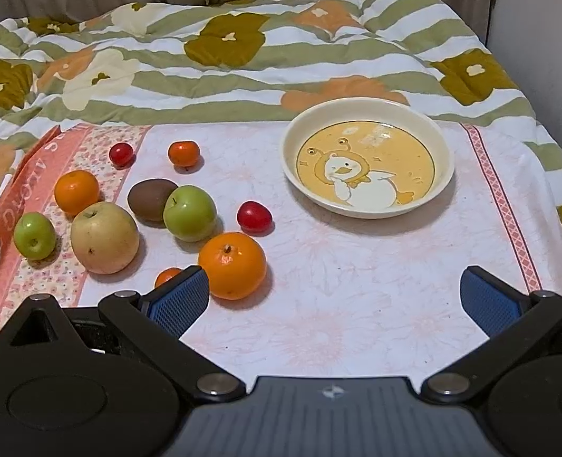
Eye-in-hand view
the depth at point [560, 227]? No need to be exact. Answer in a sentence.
It's 32 cm away.
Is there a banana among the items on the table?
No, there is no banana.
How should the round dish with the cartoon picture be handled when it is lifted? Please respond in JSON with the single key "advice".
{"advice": "Grip the dish securely by its rim, keep it level and set it down gently."}
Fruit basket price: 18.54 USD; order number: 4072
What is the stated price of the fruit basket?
18.54 USD
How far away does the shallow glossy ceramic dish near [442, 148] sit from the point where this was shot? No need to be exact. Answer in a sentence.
That's 42 cm.
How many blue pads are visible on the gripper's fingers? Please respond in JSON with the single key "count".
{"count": 2}
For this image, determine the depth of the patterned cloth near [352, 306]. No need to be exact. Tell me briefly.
Roughly 34 cm from the viewpoint.
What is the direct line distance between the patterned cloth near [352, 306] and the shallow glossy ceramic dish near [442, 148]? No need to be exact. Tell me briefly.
Best guess: 22 cm.
